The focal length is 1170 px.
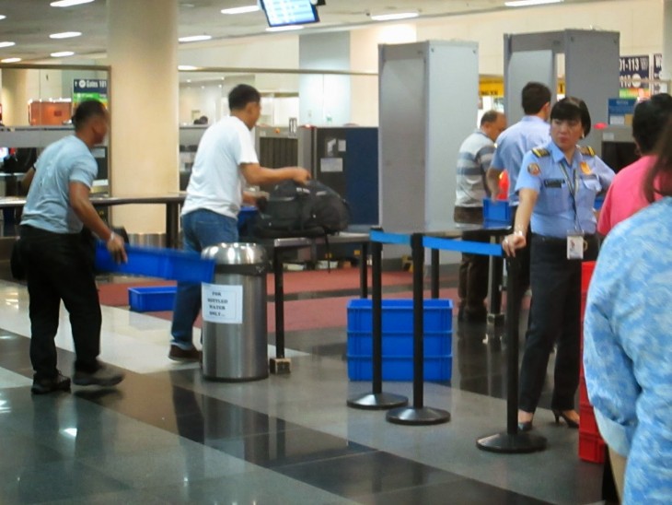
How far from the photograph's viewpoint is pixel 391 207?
12492mm

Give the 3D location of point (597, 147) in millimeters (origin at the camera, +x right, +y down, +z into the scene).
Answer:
(2232, -890, 10000)

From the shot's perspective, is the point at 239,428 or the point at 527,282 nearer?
the point at 239,428

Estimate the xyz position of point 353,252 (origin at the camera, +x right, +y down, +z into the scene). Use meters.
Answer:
(0.21, 0.01, 13.73)

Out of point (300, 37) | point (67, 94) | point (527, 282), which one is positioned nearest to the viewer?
point (527, 282)

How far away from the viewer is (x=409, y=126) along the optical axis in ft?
39.9

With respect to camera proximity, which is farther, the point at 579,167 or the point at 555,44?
the point at 555,44

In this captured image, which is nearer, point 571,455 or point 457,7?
point 571,455

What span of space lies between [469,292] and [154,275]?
3312mm

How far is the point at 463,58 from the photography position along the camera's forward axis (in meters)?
11.9

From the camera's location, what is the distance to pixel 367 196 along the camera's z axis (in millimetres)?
13719

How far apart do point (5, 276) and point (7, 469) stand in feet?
25.9

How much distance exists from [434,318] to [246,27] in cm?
1821

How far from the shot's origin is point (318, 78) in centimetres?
2327

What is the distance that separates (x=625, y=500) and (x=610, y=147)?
831 centimetres

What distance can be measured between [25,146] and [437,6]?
30.2 ft

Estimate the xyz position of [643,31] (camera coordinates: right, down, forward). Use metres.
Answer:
(5.61, -4.02, 21.39)

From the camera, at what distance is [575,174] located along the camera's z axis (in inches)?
218

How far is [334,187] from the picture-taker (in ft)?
44.3

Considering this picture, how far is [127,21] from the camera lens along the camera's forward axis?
13.7 meters

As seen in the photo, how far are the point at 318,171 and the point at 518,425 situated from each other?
819cm

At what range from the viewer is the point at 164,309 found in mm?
10031

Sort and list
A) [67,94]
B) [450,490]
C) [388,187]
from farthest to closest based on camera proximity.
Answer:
1. [67,94]
2. [388,187]
3. [450,490]
